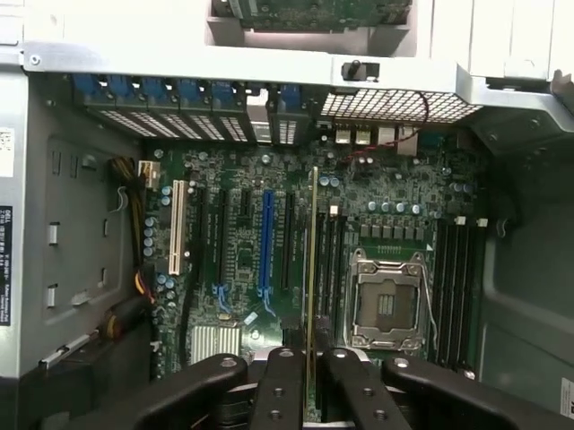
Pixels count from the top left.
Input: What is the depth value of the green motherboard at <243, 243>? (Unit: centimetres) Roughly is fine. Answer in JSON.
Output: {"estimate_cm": 33}
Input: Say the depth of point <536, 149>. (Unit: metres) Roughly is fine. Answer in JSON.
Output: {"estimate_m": 0.25}
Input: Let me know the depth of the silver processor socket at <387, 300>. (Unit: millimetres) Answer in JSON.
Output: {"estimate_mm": 333}
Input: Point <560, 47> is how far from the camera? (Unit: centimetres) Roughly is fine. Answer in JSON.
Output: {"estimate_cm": 35}
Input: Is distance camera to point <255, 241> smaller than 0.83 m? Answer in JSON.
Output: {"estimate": true}
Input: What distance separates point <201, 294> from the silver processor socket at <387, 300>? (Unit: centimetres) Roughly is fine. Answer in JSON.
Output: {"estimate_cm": 18}
